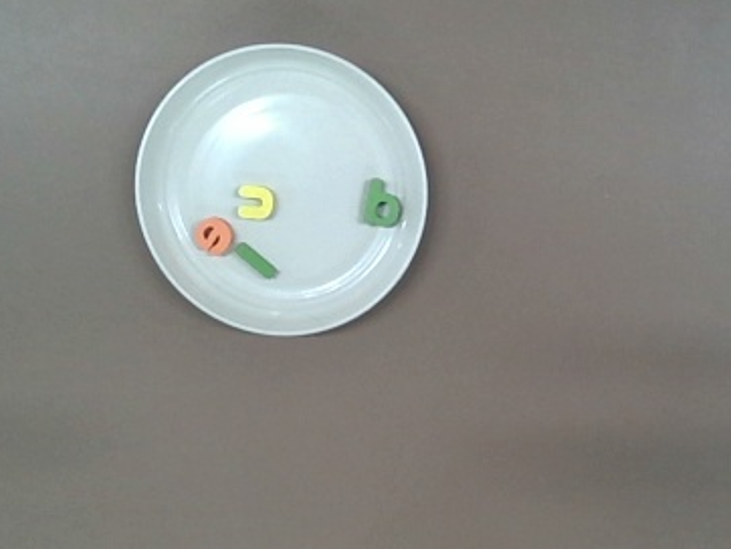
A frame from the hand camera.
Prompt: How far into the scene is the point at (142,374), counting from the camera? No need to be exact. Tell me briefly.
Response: That's 59 cm.

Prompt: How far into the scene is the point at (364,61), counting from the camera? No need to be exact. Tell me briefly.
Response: That's 55 cm.

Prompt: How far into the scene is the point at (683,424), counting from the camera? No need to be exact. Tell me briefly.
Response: That's 58 cm.

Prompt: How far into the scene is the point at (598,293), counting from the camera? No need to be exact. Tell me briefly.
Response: That's 57 cm.

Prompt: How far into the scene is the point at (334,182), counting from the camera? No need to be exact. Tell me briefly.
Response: That's 56 cm.

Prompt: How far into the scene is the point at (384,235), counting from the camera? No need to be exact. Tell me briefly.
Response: That's 56 cm.

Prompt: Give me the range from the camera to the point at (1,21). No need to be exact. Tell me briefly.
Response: About 56 cm from the camera.

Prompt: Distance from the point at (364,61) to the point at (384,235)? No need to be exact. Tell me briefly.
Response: It's about 12 cm.

